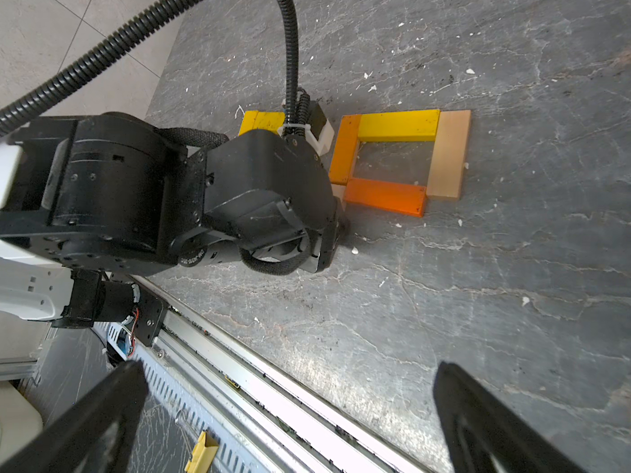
Seen from the gripper's frame, the fingertips reach the yellow block at (406, 125) by moving 12.6 centimetres right, 0.8 centimetres up and 28.5 centimetres forward.
